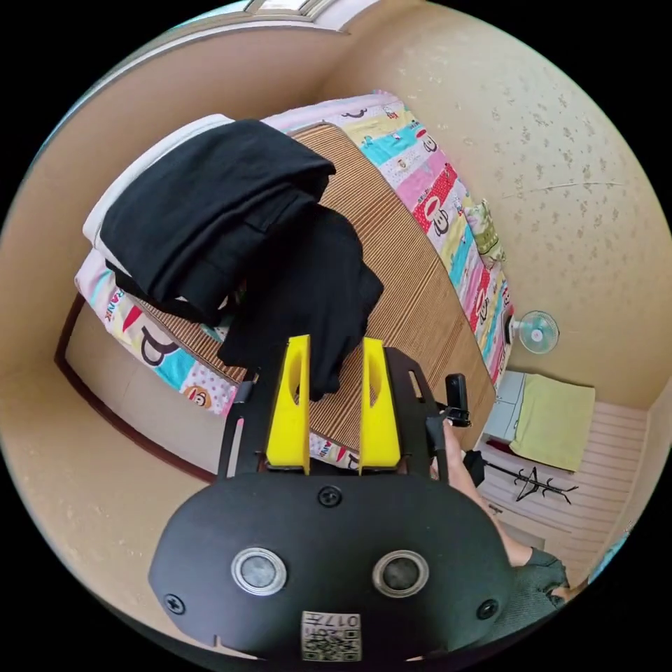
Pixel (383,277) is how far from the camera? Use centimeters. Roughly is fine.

60 centimeters

